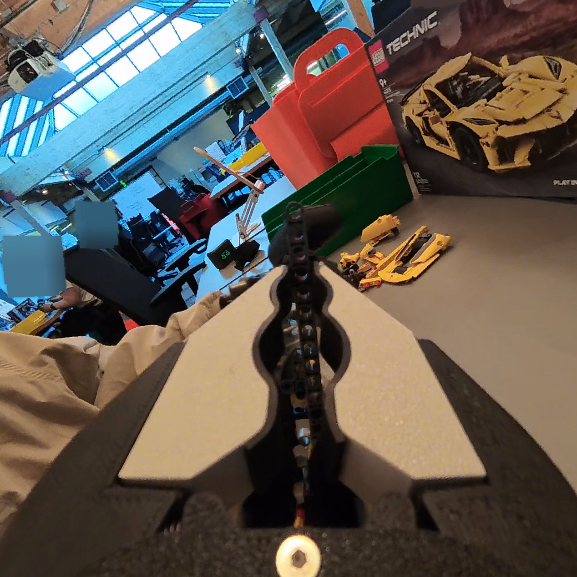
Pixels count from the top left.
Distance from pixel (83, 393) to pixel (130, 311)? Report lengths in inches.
35.5in

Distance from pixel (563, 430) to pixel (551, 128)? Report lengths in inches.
12.7in

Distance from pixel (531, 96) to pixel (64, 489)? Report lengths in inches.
19.6in

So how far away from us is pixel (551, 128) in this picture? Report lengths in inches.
15.1in

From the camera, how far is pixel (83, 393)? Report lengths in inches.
18.3in

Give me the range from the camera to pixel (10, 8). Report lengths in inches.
162.8in

